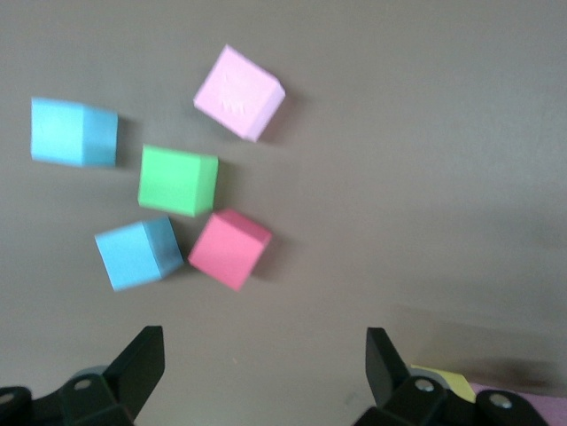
Treating the image as a 2D array with row 0 at the bottom, is the green block located at 178,179 in a lower-numbered row than the pink foam cube located at 227,250?
A: yes
B: no
B
Should the camera pan right to bring the green block located at 178,179 to the centre of the shot?
A: no
B: yes
A
Using screen coordinates where y increases downward, is the dy needed to move a cursor from the pink foam cube located at 227,250 to the green block located at 178,179 positive or negative?
A: positive
B: negative
B
In the unaltered camera image, is the pink foam cube located at 227,250 to the left or right of the gripper?
A: right
B: left
B
